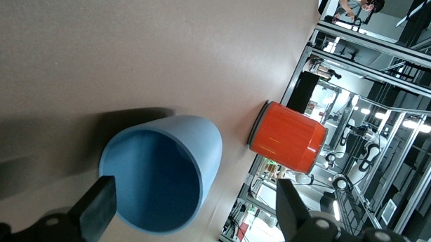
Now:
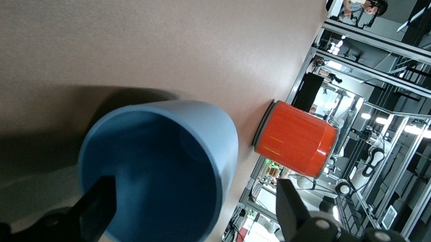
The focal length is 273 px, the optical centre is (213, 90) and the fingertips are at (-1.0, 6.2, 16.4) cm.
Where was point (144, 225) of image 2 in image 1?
[147, 213]
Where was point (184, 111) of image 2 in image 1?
[177, 128]
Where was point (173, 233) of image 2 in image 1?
[169, 219]
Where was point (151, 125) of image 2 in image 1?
[152, 139]
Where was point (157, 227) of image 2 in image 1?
[157, 215]
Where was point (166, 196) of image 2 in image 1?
[164, 192]
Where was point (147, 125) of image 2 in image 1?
[148, 139]
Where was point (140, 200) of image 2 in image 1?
[144, 195]
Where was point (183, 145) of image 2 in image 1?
[178, 150]
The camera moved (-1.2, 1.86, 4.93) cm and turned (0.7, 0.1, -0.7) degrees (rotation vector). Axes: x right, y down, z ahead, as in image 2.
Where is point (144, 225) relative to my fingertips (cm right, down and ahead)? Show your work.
Match in image 1: (147, 213)
Lens distortion: small
Without the rotation = (147, 213) rotated by (-0.7, -0.1, 0.7) degrees = (145, 216)
Parallax in y = 216 - 225 = -9 px, too small to triangulate
Depth by eye ~ 15.2 cm
Right of the camera = (x - centre x) * depth / focal length = (144 - 213) * 15.2 / 273 = -3.8 cm
Down from the camera = (y - centre y) * depth / focal length = (225 - 90) * 15.2 / 273 = 7.5 cm
Offset = (right, down, depth) - fingertips = (-3.8, 7.5, 15.2) - (-1.0, 6.2, 16.4) = (-2.8, 1.3, -1.2) cm
Between the fingers? maybe
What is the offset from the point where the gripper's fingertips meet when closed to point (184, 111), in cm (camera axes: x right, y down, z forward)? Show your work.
Match in image 1: (177, 128)
Lens distortion: small
Without the rotation = (177, 128) rotated by (-0.7, -0.1, 0.7) degrees = (176, 131)
Parallax in y = 131 - 111 = 20 px
Pixels from centre = 131 - 90 = 41 px
Depth = (focal length * move down - pixels from centre * move ahead) / parallax = (273 * 1.86 - 41 * 4.93) / 20 = (507.78 - 202.13) / 20 = 305.65 / 20 = 15.3 cm
Right of the camera = (x - centre x) * depth / focal length = (184 - 213) * 15.3 / 273 = -1.6 cm
Down from the camera = (y - centre y) * depth / focal length = (111 - 90) * 15.3 / 273 = 1.2 cm
Offset = (right, down, depth) - fingertips = (-1.6, 1.2, 15.3) - (-1.0, 6.2, 16.4) = (-0.6, -5.0, -1.1) cm
Between the fingers? no
